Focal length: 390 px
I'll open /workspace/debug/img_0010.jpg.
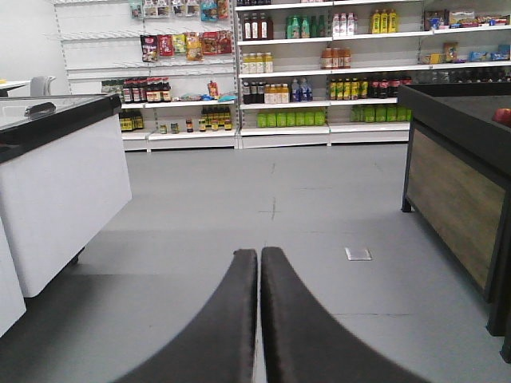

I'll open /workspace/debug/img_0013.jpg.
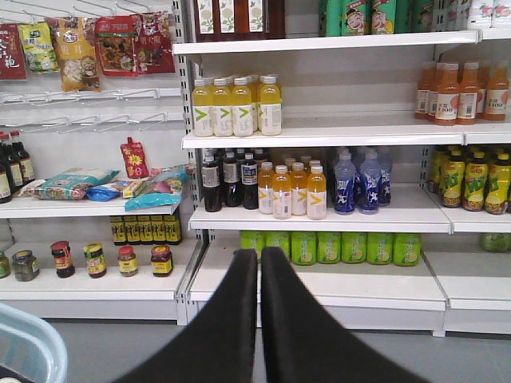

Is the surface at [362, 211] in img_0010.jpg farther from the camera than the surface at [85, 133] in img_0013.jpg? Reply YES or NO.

YES

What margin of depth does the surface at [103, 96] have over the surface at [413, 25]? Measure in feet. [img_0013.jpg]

0.8 ft

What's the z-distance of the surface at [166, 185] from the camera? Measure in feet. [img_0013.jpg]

4.4 ft

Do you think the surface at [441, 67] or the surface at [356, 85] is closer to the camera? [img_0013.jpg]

the surface at [441, 67]

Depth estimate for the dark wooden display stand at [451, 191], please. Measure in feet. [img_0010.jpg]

5.6 ft

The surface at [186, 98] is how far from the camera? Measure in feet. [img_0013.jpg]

5.2 ft

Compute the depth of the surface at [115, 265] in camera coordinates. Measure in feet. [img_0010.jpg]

6.6 ft

